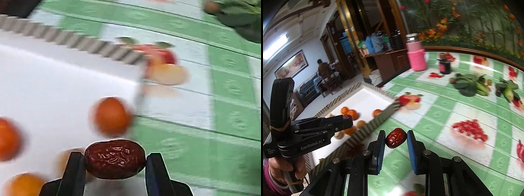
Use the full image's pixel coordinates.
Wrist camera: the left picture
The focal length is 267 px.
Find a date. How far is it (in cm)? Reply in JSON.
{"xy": [114, 159], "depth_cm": 11.8}
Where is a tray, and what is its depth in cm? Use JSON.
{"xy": [31, 30], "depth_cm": 25.7}
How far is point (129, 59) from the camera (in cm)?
25.4
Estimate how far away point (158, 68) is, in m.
0.293
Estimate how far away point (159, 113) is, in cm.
25.0
